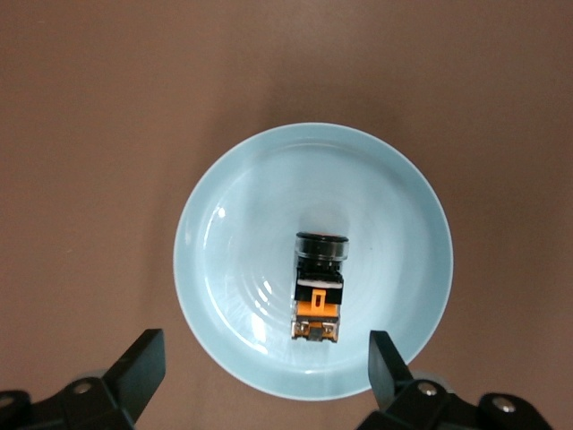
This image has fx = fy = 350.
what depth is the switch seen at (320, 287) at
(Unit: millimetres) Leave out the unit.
214
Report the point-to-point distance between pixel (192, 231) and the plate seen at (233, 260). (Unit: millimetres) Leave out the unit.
35
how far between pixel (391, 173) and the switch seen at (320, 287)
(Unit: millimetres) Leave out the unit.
91
